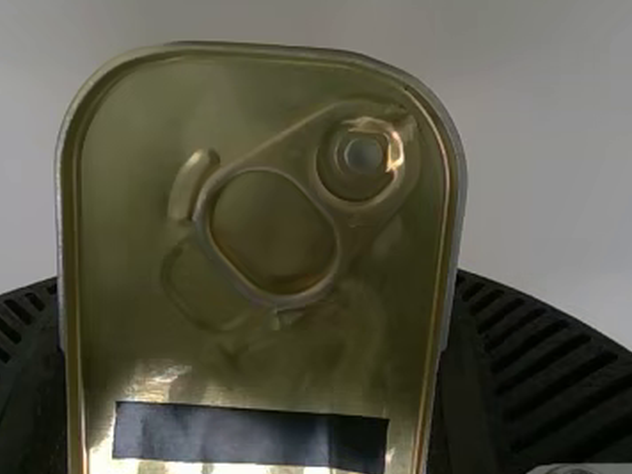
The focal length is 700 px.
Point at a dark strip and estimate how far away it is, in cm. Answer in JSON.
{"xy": [249, 437], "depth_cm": 9.9}
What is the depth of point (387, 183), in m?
0.093
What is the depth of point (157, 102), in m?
0.092
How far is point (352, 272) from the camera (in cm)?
9.5
